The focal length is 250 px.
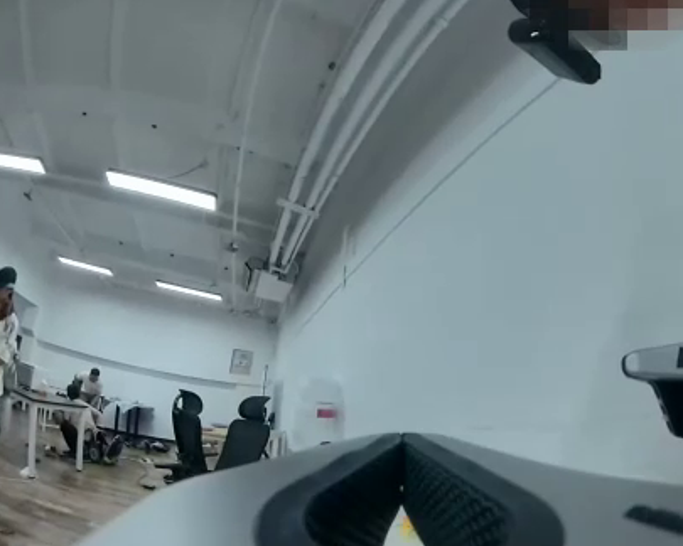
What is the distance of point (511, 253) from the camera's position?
67.8cm

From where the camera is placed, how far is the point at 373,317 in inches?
58.45

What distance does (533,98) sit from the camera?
2.346 feet

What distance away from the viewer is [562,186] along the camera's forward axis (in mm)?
551

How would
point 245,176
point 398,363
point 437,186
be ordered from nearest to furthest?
point 398,363
point 437,186
point 245,176

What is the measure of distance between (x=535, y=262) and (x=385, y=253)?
101.9 centimetres

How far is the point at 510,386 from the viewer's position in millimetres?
547

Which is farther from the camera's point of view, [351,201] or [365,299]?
[351,201]

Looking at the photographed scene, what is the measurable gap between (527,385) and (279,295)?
397.6cm

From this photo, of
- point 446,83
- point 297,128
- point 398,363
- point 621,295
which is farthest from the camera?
point 297,128

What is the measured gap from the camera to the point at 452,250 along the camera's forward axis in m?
0.963

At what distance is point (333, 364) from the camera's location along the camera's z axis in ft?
6.383

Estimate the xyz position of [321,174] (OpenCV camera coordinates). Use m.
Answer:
(-0.167, -0.753, 1.943)

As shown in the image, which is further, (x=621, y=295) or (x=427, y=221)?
(x=427, y=221)

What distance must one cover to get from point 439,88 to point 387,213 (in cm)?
97.6

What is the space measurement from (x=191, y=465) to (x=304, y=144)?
10.016 feet

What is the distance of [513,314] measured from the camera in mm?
611

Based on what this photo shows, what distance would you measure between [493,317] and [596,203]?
0.445m

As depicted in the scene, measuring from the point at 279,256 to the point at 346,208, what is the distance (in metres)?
1.167

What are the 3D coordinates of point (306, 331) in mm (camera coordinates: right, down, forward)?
(-456, 719, 3159)

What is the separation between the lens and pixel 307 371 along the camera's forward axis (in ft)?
8.748

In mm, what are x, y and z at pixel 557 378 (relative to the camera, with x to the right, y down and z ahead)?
(508, 242, 429)
